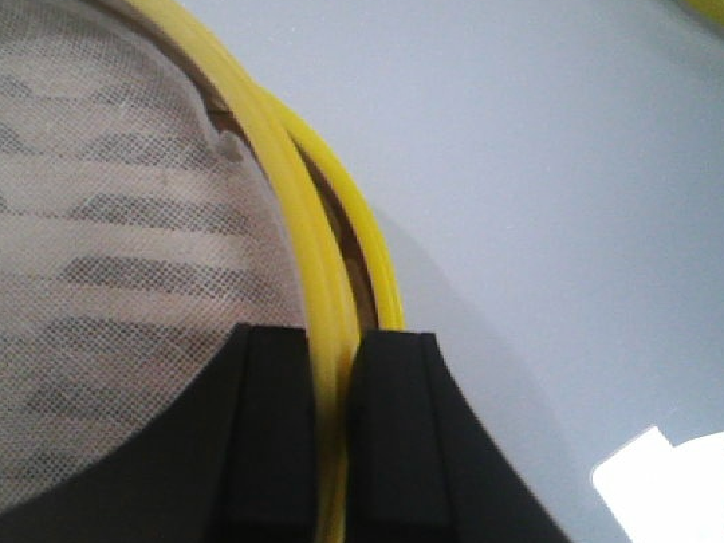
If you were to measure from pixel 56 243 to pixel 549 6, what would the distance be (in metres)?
0.216

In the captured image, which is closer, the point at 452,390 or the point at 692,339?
the point at 452,390

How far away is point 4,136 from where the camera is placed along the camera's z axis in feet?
0.522

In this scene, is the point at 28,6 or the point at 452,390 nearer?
the point at 452,390

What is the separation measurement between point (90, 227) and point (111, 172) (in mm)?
14

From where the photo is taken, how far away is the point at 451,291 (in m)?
0.250

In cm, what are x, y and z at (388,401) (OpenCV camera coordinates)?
(0.4, 1.8, 9.4)

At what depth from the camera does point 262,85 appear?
268 millimetres

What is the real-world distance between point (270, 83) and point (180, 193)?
0.130 m

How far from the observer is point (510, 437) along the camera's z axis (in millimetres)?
239

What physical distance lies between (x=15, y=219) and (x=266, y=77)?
139mm

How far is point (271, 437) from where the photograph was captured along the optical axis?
85 millimetres

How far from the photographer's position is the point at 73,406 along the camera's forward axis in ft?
0.479

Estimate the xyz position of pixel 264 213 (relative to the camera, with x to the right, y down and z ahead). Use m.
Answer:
(-0.022, -0.013, 0.150)

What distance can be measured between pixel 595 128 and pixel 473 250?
6.9cm

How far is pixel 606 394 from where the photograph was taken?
0.241 m

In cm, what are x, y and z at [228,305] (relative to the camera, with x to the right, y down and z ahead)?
(-3.0, 0.8, 14.8)

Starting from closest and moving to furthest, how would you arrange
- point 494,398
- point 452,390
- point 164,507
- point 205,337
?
point 164,507, point 452,390, point 205,337, point 494,398

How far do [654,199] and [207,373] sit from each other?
21.1cm

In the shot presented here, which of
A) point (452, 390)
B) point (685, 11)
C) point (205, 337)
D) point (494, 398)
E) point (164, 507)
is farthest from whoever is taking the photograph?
point (685, 11)

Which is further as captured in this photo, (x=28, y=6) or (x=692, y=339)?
(x=692, y=339)

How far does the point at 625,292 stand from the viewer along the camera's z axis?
9.77 inches

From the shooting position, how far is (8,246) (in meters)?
0.155
